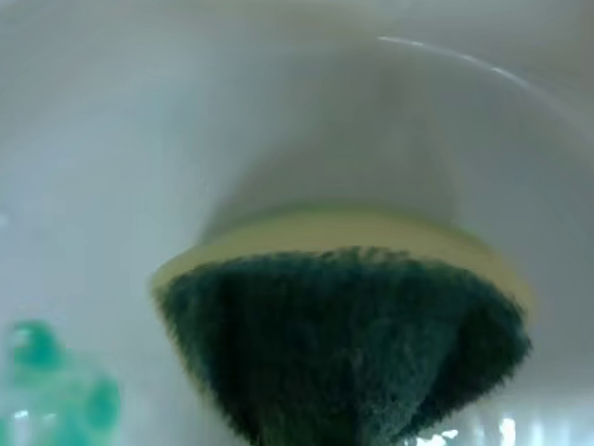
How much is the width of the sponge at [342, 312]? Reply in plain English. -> Width-wise, the sponge at [342, 312] comes in at 2.2 in.
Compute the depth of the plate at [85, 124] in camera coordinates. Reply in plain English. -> The camera depth at the plate at [85, 124] is 3.1 in.
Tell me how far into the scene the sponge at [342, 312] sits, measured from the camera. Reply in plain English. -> In this image, the depth of the sponge at [342, 312] is roughly 3.5 in.
